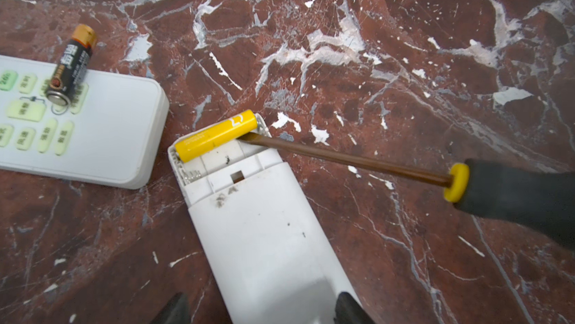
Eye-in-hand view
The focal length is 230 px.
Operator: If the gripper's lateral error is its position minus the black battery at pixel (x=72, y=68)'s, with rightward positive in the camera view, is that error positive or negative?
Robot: positive
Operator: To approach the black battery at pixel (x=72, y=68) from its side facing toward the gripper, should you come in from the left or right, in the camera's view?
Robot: right
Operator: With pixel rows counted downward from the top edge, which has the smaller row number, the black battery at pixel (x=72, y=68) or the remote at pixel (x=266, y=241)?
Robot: the black battery
